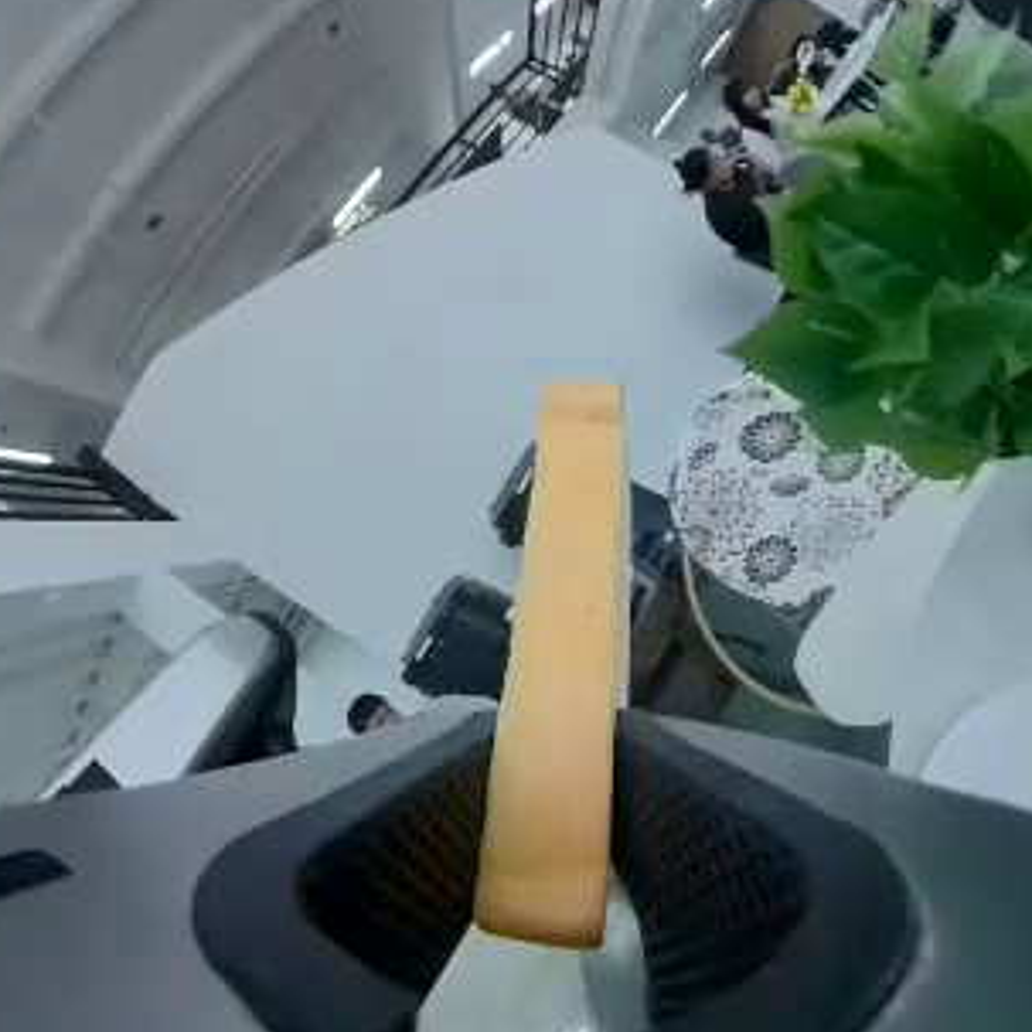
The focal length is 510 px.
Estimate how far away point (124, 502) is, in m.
2.83
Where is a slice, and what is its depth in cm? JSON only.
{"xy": [560, 618], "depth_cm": 10.8}
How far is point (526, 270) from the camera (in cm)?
326.7
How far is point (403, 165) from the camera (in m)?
7.30
